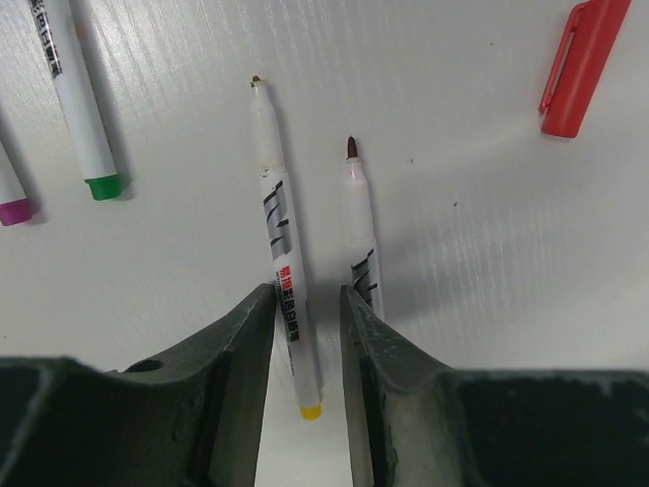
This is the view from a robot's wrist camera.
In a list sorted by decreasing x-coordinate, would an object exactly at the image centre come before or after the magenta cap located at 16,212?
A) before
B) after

A

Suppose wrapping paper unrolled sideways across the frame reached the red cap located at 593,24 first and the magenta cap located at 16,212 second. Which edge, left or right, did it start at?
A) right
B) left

A

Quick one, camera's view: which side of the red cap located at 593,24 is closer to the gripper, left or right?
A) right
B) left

B

